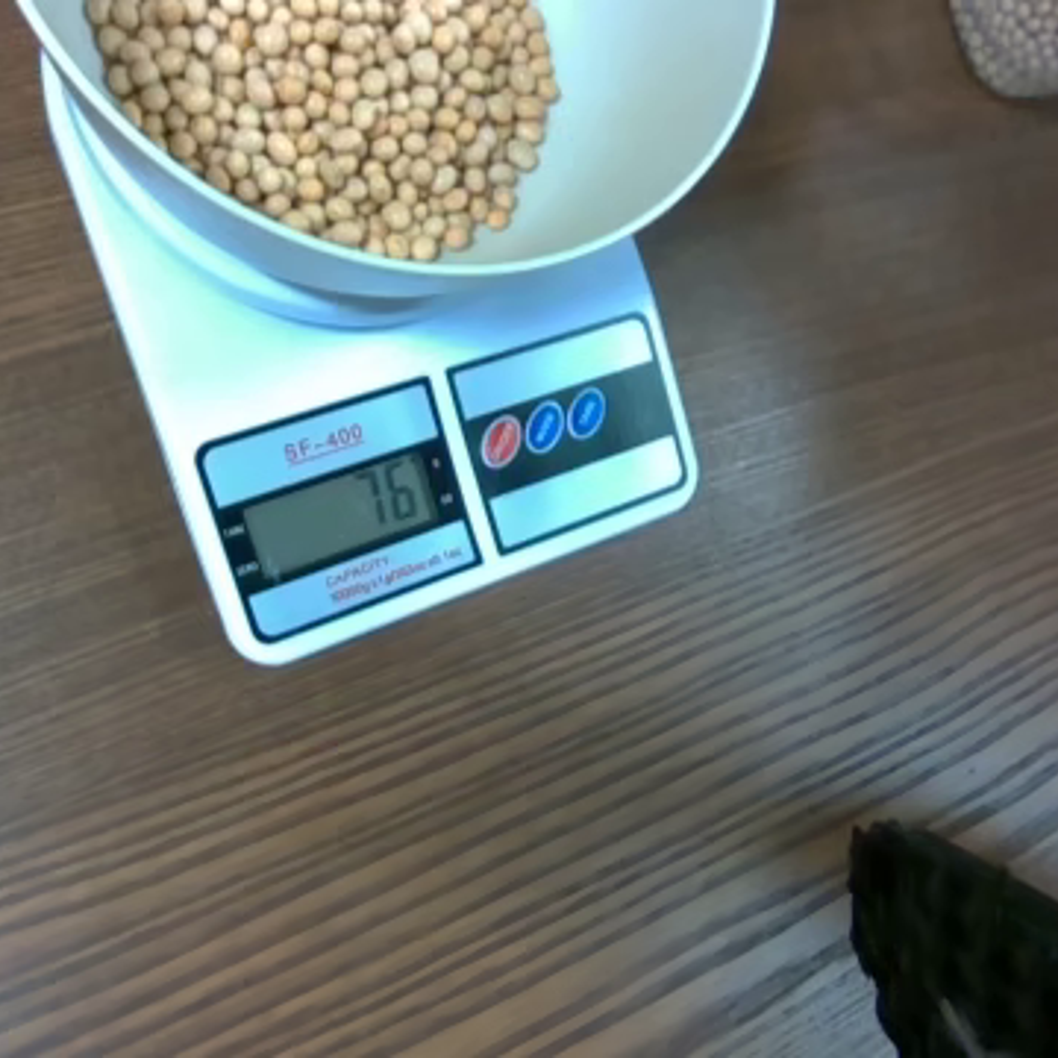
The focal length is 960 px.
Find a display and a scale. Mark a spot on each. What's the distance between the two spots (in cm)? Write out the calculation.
Display: pixel (357, 509), depth: about 25.9 cm
Scale: pixel (415, 442), depth: about 26.4 cm
Offset in the image plane: about 2.5 cm
Depth offset = 26.4 - 25.9 = 0.5 cm
Distance = sqrt(offset in the image plane^2 + depth offset^2) = sqrt(2.5^2 + 0.5^2) = 2.5 cm
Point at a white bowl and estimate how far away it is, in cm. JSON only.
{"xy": [656, 57], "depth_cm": 23.5}
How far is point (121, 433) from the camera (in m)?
0.259
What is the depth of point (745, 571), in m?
0.314
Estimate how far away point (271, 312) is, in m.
0.245
